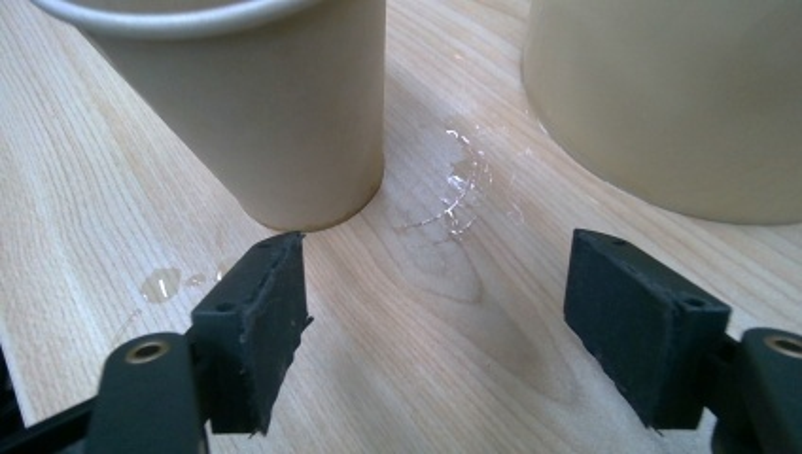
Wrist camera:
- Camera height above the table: 0.118 metres
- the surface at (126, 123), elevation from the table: 0.000 metres
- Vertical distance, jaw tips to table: 0.017 metres
